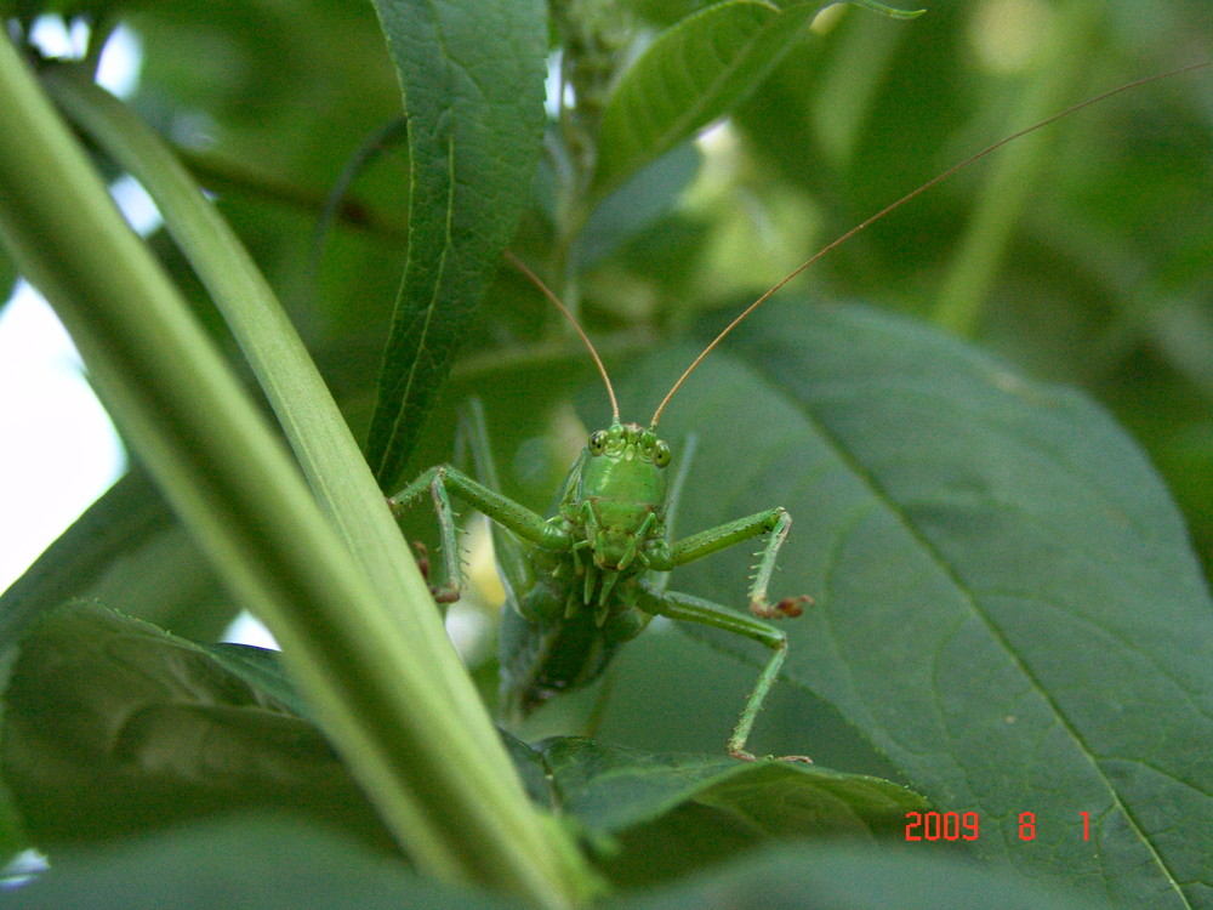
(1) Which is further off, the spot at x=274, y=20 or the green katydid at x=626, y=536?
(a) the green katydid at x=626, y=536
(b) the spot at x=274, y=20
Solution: (b) the spot at x=274, y=20
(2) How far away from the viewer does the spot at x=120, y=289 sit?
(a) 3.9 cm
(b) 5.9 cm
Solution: (b) 5.9 cm
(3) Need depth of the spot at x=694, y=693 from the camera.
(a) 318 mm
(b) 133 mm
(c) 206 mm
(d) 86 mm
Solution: (b) 133 mm
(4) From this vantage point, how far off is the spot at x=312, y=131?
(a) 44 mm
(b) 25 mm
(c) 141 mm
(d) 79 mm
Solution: (c) 141 mm
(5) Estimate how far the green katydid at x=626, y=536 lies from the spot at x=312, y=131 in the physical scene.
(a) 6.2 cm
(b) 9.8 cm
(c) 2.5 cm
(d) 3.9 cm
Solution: (a) 6.2 cm
